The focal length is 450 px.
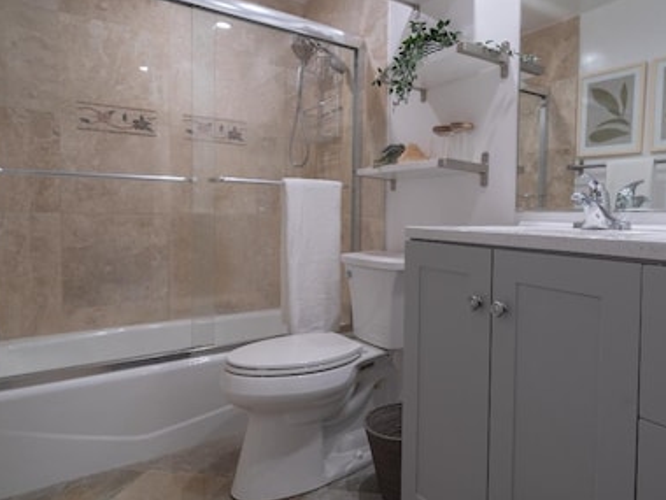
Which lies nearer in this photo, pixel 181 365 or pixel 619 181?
pixel 619 181

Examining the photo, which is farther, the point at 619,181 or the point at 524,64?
the point at 524,64

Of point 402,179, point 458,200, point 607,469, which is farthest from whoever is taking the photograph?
point 402,179

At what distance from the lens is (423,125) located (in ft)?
6.17

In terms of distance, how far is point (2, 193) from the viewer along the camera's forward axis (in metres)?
2.31

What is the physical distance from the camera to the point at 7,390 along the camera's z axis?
5.65 ft

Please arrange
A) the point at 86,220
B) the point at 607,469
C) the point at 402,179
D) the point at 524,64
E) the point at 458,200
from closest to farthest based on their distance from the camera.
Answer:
1. the point at 607,469
2. the point at 524,64
3. the point at 458,200
4. the point at 402,179
5. the point at 86,220

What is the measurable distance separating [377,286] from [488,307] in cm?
82

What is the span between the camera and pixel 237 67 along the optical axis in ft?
7.61

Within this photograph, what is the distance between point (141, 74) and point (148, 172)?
20.3 inches

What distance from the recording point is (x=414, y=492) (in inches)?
48.0

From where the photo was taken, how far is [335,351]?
160cm

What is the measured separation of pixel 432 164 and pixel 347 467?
115 centimetres

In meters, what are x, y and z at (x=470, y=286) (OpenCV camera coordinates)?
(0.33, 0.08, 1.01)

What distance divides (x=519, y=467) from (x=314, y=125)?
6.45ft

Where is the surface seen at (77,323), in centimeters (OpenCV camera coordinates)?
(-124, 36, 250)

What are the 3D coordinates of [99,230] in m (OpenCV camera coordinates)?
(-1.17, -0.11, 2.52)

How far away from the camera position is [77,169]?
246 cm

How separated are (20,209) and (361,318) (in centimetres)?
171

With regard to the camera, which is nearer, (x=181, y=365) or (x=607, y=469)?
(x=607, y=469)

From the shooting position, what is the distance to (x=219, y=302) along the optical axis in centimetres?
244

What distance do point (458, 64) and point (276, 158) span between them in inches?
46.9

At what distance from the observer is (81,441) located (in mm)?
1801
